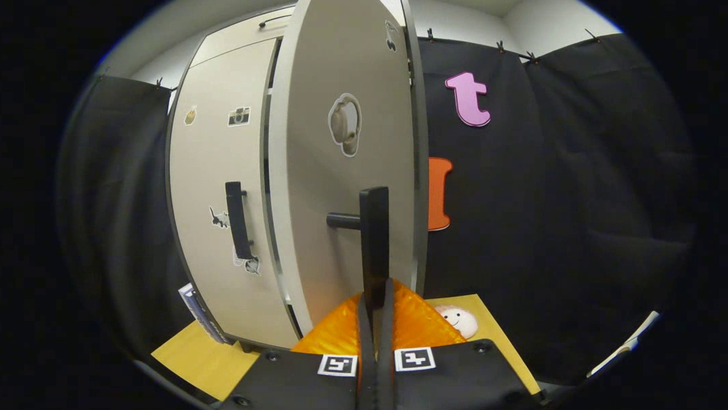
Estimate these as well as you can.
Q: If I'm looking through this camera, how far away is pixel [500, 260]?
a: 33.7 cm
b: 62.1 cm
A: a: 33.7 cm
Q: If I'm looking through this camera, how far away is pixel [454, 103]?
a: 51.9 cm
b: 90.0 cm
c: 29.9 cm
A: c: 29.9 cm
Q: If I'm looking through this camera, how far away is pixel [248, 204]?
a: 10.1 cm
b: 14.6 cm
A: b: 14.6 cm
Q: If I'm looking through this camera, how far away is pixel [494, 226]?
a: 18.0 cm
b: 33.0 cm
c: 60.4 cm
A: b: 33.0 cm
